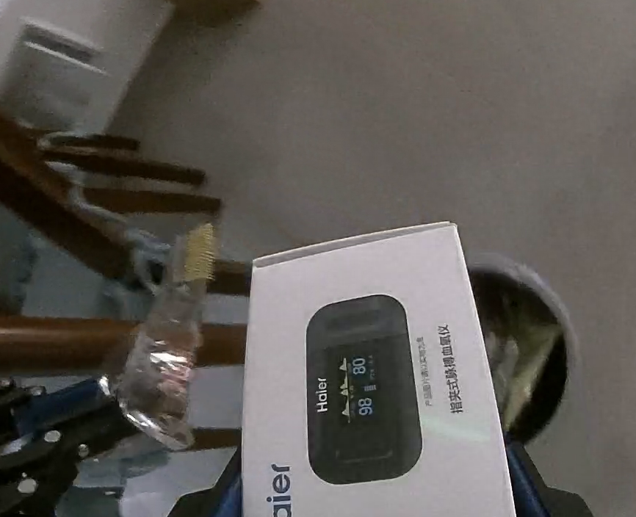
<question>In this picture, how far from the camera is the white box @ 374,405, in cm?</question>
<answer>Its depth is about 9.5cm.</answer>
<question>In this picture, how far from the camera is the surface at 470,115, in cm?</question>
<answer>Its depth is about 79.7cm.</answer>
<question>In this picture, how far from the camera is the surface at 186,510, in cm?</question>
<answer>Its depth is about 8.1cm.</answer>
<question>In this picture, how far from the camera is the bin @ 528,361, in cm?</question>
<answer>Its depth is about 44.2cm.</answer>
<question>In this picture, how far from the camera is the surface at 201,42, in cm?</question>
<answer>Its depth is about 135.3cm.</answer>
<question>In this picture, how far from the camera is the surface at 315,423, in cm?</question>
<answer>Its depth is about 9.7cm.</answer>
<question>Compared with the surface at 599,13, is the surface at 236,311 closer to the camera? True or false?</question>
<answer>false</answer>
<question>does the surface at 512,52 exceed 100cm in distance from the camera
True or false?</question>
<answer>false</answer>
